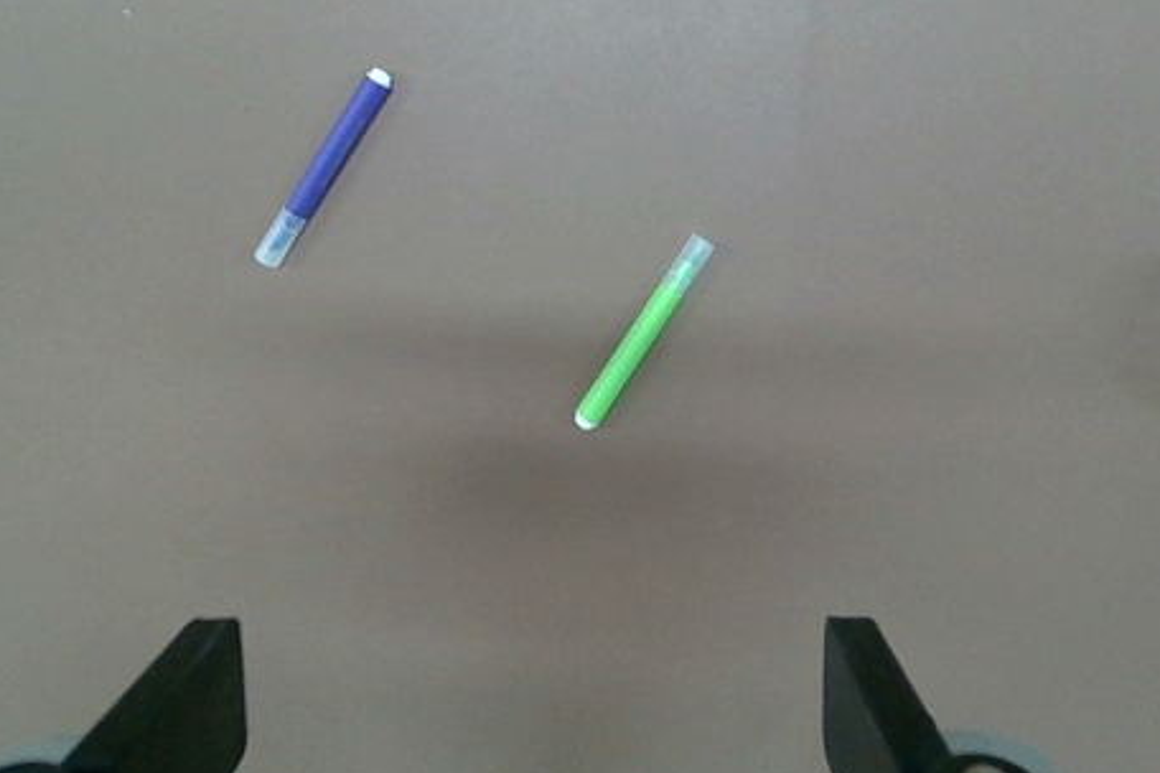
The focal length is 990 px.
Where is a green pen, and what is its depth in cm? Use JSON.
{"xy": [647, 334], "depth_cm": 56.7}
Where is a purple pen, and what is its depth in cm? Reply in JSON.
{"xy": [324, 169], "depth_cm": 56.3}
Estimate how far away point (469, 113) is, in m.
0.561
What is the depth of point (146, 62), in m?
0.564
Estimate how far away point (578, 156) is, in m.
0.562
